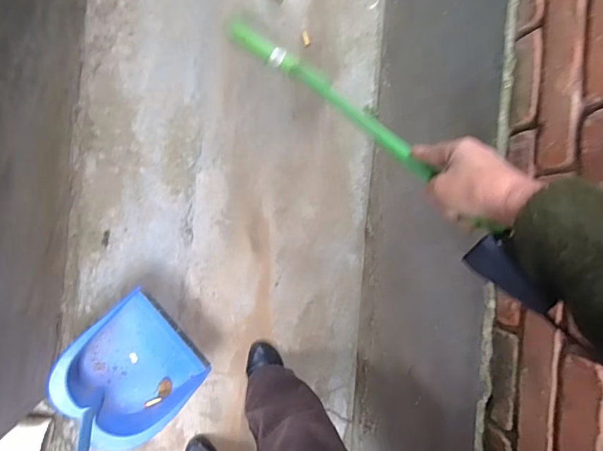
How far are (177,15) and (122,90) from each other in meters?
0.214

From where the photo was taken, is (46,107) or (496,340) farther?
(46,107)

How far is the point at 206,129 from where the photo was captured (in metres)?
1.001

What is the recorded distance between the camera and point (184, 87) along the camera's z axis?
98.3 centimetres

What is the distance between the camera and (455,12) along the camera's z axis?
70.5 centimetres

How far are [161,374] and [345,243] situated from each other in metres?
0.490

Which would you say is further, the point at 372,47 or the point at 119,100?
the point at 372,47

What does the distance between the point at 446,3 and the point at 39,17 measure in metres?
0.667

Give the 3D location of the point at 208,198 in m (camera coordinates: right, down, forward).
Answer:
(-0.216, -0.063, 1.003)

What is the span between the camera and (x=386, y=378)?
2.780 feet

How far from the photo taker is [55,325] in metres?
0.842

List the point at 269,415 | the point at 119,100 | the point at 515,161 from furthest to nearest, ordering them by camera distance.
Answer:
the point at 119,100
the point at 269,415
the point at 515,161

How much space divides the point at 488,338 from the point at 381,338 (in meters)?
0.354

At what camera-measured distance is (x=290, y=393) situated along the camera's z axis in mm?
874

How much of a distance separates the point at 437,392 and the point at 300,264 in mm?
445

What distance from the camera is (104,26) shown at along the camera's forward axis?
2.998ft

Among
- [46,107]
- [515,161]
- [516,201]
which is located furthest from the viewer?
[46,107]

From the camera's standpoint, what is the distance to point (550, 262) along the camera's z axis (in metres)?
0.301

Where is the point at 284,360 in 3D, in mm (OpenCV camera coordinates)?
(-40, 315, 1023)

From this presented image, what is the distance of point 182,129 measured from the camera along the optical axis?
98.9 centimetres

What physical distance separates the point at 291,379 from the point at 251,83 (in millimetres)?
670

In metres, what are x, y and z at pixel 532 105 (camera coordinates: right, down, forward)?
(0.273, -0.143, 0.523)

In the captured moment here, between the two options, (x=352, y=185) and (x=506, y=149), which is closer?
(x=506, y=149)
